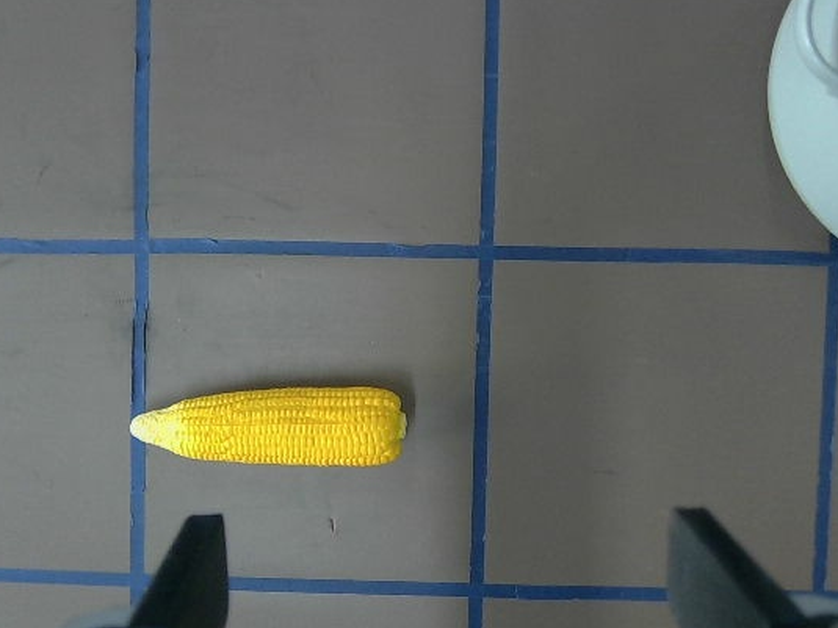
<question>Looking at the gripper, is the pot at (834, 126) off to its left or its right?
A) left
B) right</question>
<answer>B</answer>
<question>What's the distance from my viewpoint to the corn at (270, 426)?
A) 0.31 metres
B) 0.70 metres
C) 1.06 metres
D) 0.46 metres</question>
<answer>D</answer>
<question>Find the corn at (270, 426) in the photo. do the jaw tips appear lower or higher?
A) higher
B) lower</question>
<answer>B</answer>
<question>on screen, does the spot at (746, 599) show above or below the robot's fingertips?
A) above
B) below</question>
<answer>B</answer>
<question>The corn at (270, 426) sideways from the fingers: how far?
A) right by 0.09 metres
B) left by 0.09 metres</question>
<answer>B</answer>
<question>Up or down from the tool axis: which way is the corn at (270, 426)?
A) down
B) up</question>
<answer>A</answer>
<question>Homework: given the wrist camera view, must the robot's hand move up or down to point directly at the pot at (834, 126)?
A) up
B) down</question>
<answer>A</answer>
